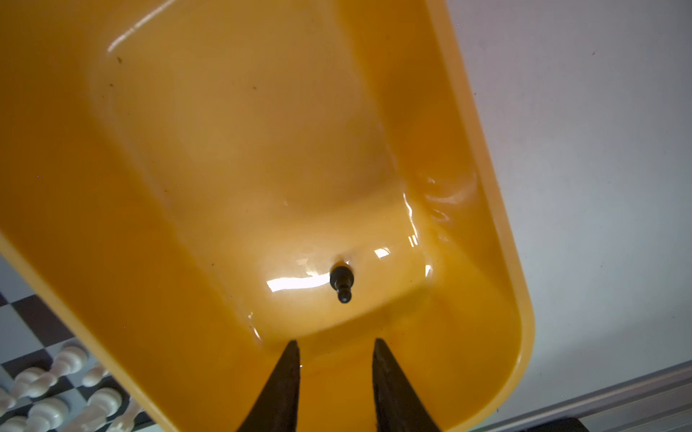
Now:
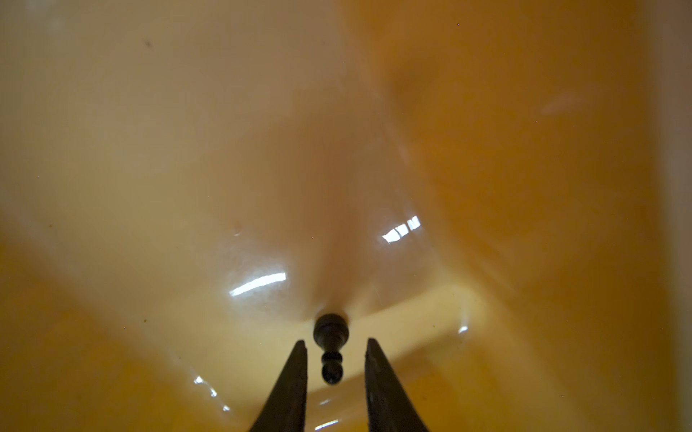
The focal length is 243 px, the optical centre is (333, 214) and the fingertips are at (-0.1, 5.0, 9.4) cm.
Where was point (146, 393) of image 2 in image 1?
[213, 313]
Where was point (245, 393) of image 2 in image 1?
[273, 330]
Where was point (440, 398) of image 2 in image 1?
[414, 328]
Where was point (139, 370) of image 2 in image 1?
[208, 298]
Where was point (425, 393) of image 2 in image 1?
[404, 329]
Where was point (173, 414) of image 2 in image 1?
[228, 332]
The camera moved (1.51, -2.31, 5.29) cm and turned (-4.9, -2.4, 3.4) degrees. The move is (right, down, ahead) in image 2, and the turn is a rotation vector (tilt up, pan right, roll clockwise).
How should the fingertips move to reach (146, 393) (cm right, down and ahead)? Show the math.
In image 1: (213, 313)
Lens distortion: small
Corrected for the turn = (213, 313) rotated by (4.9, 2.4, -3.4) degrees = (234, 294)
Parallax in y = 294 - 393 = -99 px
Pixels from centre = 294 - 214 = 80 px
Depth = (focal length * move down - pixels from centre * move ahead) / parallax = (243 * (-2.31) - 80 * 5.29) / (-99) = (-561.33 - 423.2) / (-99) = -984.53 / (-99) = 9.9 cm
Right of the camera: about -7.6 cm
Down from the camera: about 6.9 cm
From the fingertips = (right, down, depth) - fingertips = (-7.6, 6.9, 9.9) - (-0.1, 5.0, 9.4) = (-7.5, 1.9, 0.5) cm
Is that point where the fingertips would close? no
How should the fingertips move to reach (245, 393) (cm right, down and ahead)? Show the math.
In image 1: (273, 330)
Lens distortion: small
Corrected for the turn = (273, 330) rotated by (4.9, 2.4, -3.4) degrees = (292, 307)
Parallax in y = 307 - 393 = -86 px
Pixels from centre = 307 - 214 = 93 px
Depth = (focal length * move down - pixels from centre * move ahead) / parallax = (243 * (-2.31) - 93 * 5.29) / (-86) = (-561.33 - 491.97) / (-86) = -1053.3 / (-86) = 12.2 cm
Right of the camera: about -4.4 cm
Down from the camera: about 8.4 cm
From the fingertips = (right, down, depth) - fingertips = (-4.4, 8.4, 12.2) - (-0.1, 5.0, 9.4) = (-4.3, 3.4, 2.8) cm
Is that point where the fingertips would close? no
